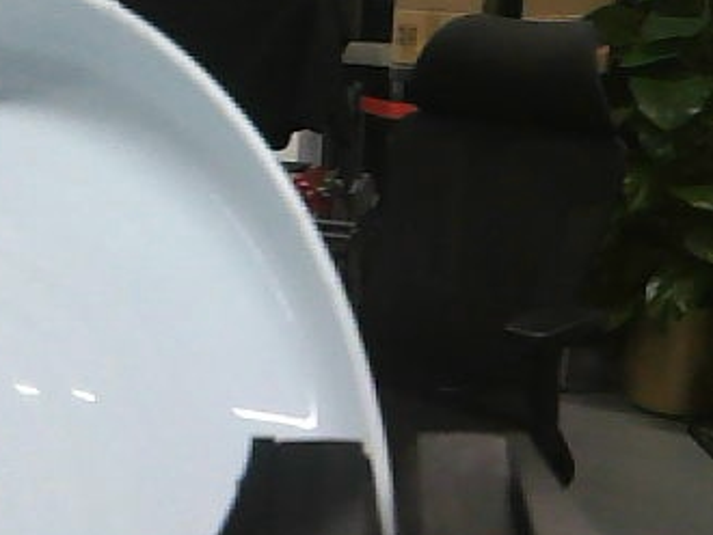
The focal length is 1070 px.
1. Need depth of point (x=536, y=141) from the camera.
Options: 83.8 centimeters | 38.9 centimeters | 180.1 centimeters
180.1 centimeters
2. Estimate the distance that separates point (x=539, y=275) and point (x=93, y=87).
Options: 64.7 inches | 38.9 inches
64.7 inches
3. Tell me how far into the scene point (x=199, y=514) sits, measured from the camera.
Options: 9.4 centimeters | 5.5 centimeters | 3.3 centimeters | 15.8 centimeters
15.8 centimeters
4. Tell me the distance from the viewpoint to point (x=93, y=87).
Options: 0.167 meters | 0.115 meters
0.167 meters
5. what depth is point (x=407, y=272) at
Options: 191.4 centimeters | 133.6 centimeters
191.4 centimeters
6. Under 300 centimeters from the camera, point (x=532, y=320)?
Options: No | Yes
Yes
